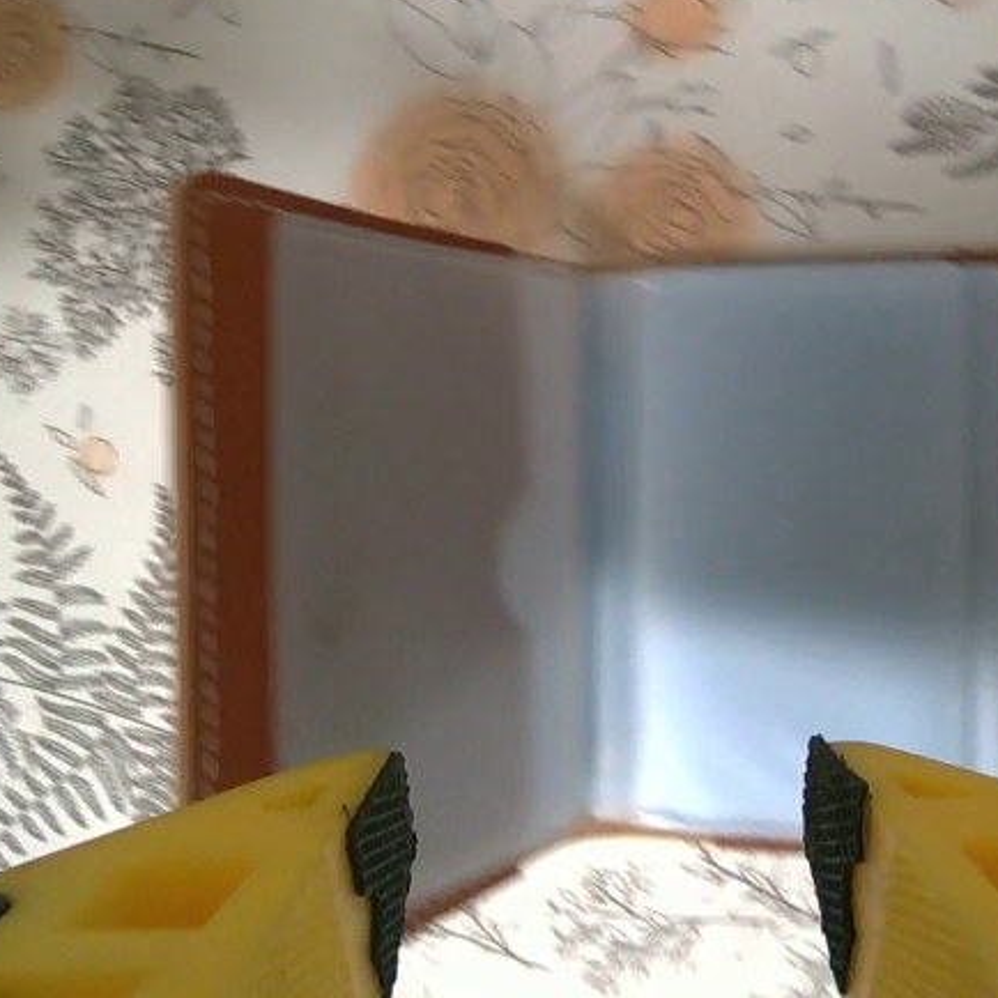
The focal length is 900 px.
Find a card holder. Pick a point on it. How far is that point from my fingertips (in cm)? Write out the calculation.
Where the fingertips would meet: at (609, 787), depth ~ 9.3 cm
Card holder: at (615, 564), depth ~ 16.6 cm
Forward = object depth - fingertip depth = 16.6 - 9.3 = 7.3 cm
Right of the fingertips ~ 0.2 cm
Down from the fingertips ~ -1.4 cm
Total distance = sqrt(forward**2 + right**2 + down**2) = sqrt(7.3**2 + 0.2**2 + (-1.4)**2) = 7.4 cm
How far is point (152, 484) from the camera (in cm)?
18.3
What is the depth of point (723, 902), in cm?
16.2
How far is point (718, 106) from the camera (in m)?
0.163
